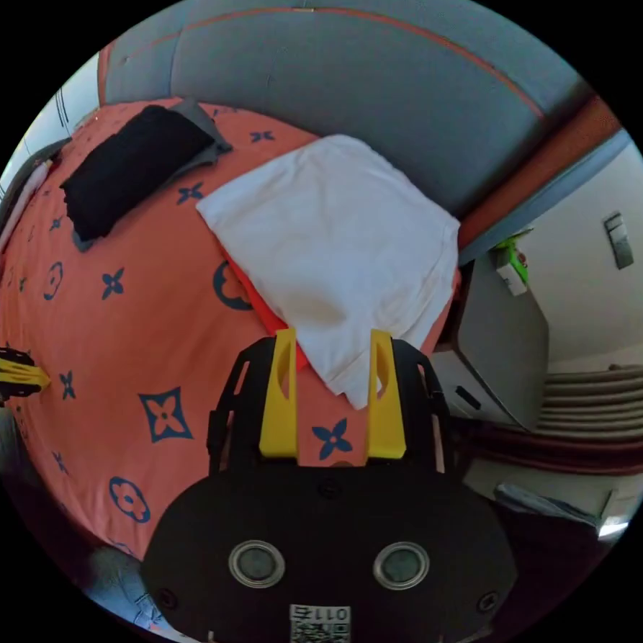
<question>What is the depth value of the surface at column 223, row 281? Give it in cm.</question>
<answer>23 cm</answer>
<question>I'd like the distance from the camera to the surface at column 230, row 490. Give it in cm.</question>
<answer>4 cm</answer>
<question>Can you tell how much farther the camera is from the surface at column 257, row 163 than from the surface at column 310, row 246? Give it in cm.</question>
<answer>4 cm</answer>
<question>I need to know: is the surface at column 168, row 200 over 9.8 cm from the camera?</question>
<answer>yes</answer>
